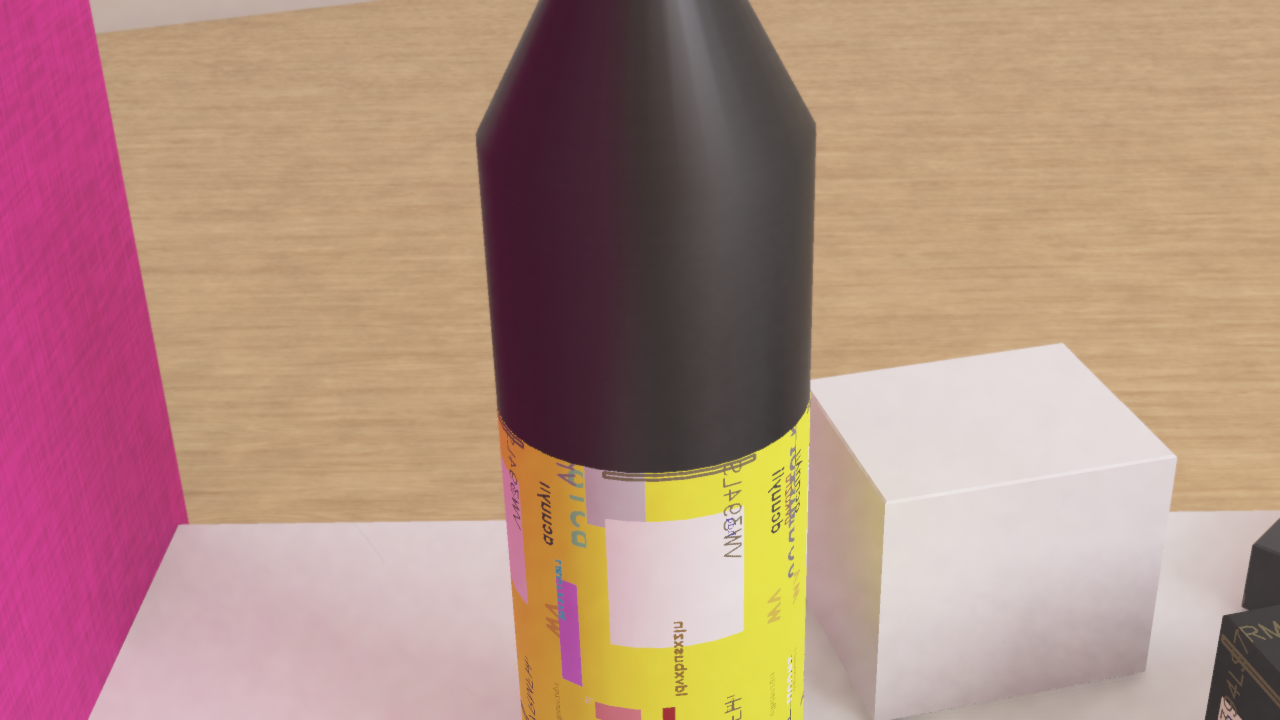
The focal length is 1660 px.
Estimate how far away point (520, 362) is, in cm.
43.0
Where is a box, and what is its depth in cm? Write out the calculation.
Location: (982, 529)
Endpoints: (966, 357), (1015, 695)
Apparent size = sqrt((1015 - 966)**2 + (695 - 357)**2) = 342 px
Physical size ~ 12.1 cm
Distance from the camera = focal length * physical size / apparent size = 1660 * 12.1 / 342 = 58.7 cm
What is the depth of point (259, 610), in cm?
63.7
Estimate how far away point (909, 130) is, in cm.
274.1
